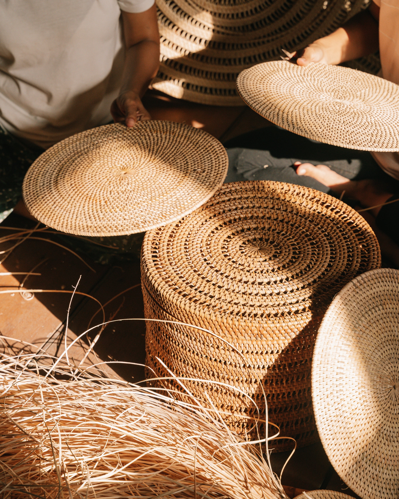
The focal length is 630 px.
In real life, the large woven basket lid near [124, 177] is about 37.0 centimeters long.
The camera sees the large woven basket lid near [124, 177] at a depth of 112.8 centimeters.
